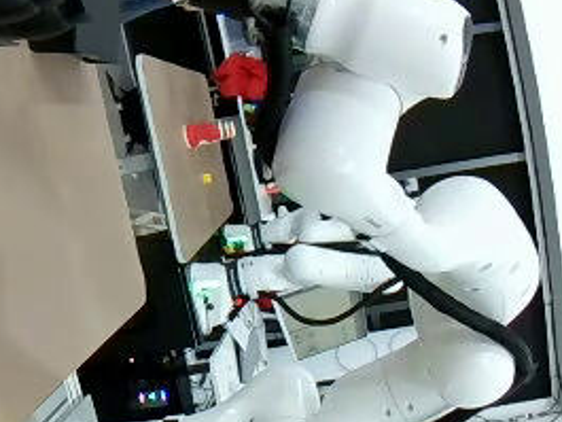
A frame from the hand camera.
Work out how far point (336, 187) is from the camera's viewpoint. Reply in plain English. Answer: Depth: 61.6cm.
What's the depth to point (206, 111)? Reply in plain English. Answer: Roughly 270.1cm from the viewpoint.
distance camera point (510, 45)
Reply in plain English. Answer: Roughly 403.8cm.
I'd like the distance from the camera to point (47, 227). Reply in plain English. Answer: 89.5cm, roughly.
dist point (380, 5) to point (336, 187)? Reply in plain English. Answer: About 14.9cm, straight-line.
